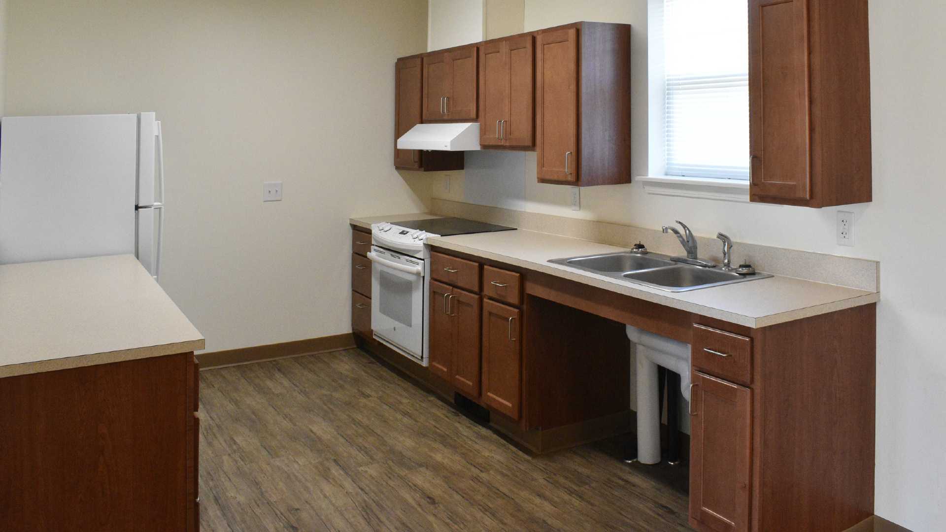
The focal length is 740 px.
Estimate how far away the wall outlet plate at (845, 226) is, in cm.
262.1
